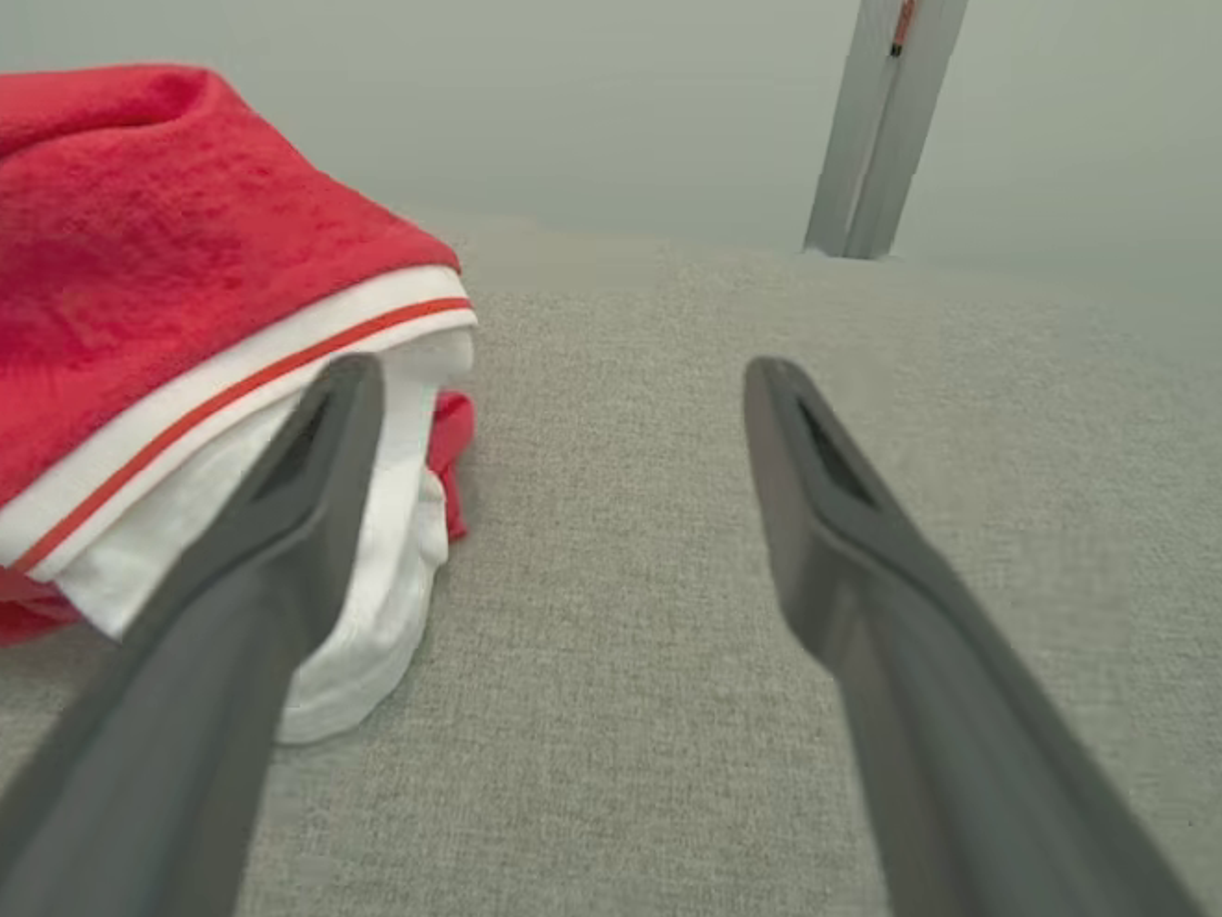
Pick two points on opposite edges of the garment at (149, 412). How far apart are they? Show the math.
Real size ≈ 12.4 cm
Opposite edges: (87, 621), (242, 101)
Size in the image = √((242 - 87)² + (621 - 101)²) = 543 px
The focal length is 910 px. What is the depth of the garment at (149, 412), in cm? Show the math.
Depth = focal length · real size / size in the image = 910 · 12.4 / 543 = 20.8 cm
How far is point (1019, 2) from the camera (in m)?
0.68
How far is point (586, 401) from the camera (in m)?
0.33
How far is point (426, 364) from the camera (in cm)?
23.9
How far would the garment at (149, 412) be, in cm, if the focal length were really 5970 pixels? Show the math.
Depth = focal length · real size / size in the image = 5970 · 12.4 / 543 = 136.3 cm
